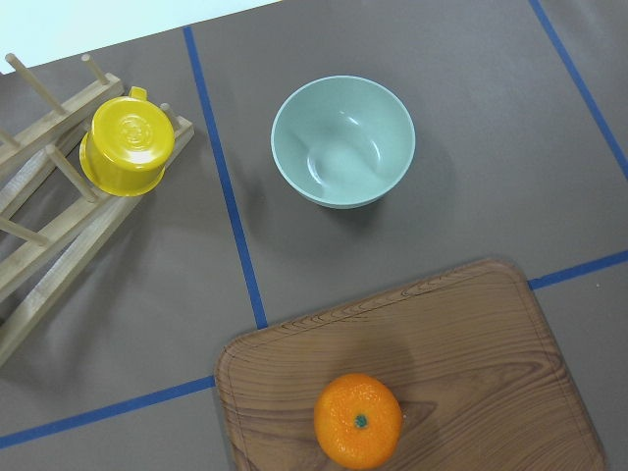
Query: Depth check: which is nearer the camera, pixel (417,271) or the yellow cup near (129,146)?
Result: The yellow cup near (129,146).
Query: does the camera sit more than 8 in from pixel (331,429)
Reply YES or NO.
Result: YES
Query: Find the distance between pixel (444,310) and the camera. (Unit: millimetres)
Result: It's roughly 430 mm from the lens.
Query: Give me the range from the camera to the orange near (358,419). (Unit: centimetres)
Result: It's about 35.3 cm away.
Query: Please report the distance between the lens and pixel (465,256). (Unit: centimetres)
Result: I'd estimate 45.3 cm.
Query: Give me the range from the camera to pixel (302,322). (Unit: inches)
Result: Somewhere near 16.9 in.
